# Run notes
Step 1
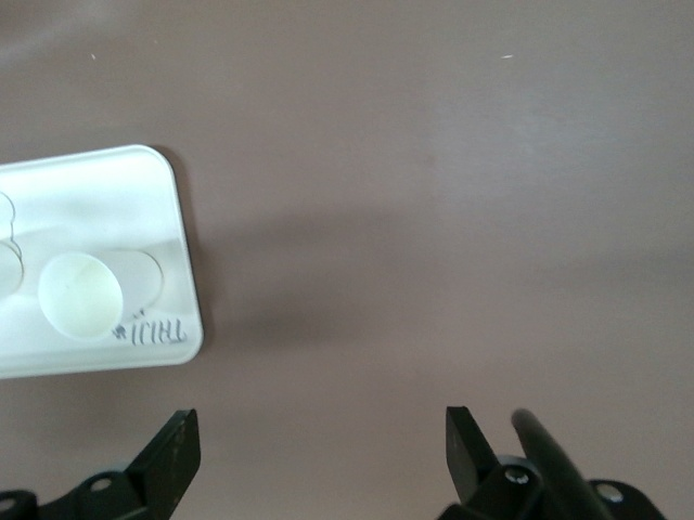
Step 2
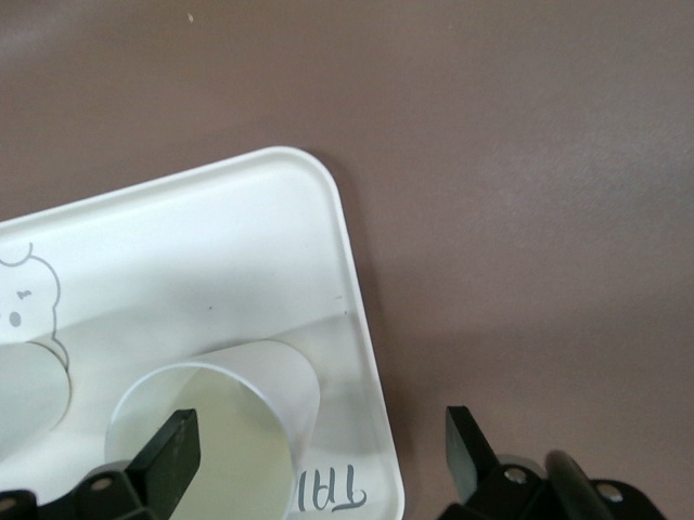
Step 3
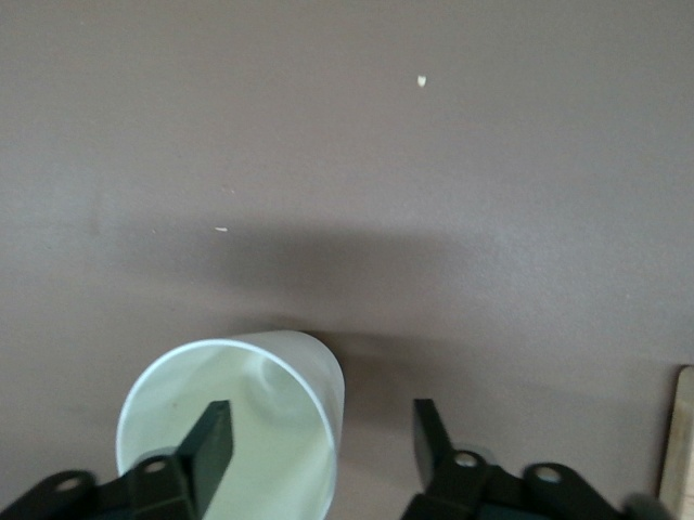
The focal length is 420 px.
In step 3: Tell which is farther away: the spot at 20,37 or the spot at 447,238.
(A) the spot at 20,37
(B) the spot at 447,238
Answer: A
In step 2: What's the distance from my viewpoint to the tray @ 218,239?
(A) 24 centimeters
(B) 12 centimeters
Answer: A
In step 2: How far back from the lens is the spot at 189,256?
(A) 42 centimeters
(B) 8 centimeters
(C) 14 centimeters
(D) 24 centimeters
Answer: D
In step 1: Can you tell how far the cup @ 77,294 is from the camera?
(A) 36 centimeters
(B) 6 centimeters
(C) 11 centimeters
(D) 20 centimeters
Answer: A
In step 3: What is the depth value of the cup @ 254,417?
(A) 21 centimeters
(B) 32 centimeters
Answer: A
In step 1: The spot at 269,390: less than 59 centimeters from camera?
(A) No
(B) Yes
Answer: B
